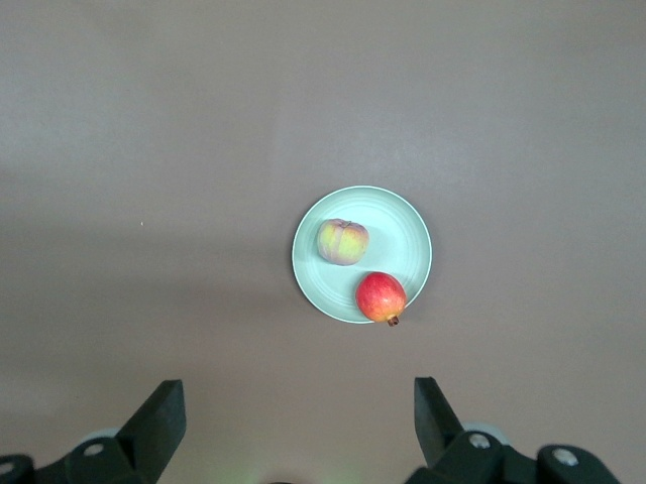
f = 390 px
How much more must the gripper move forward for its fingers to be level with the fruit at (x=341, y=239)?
About 0.418 metres.

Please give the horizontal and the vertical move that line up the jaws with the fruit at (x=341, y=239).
Right 0.039 metres and up 0.018 metres.

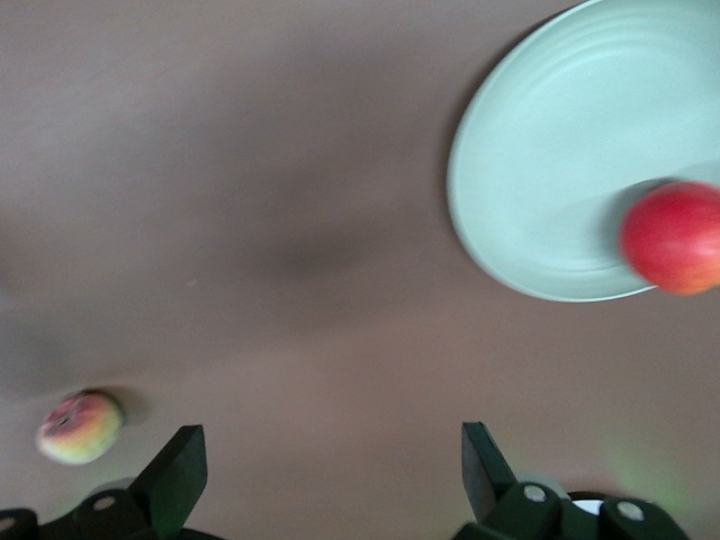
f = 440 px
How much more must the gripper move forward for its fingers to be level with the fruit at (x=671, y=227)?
About 0.131 metres.

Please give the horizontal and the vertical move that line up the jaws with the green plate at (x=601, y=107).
Right 0.177 metres and up 0.157 metres.

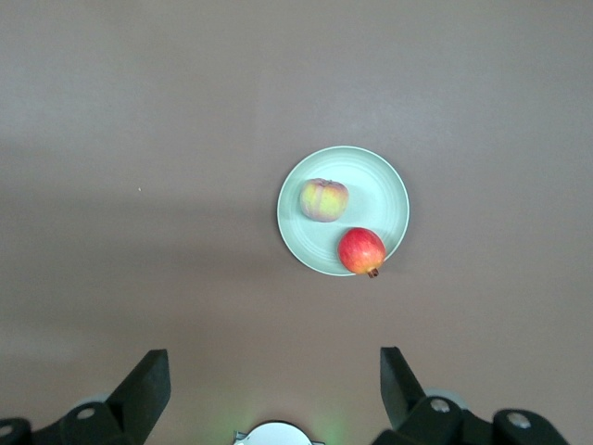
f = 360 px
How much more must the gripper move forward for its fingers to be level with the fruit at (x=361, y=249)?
About 0.409 metres.

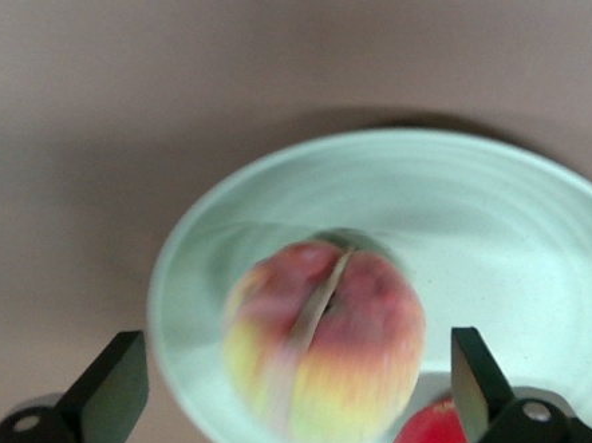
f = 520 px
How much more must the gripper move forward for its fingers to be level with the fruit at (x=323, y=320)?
About 0.018 metres.

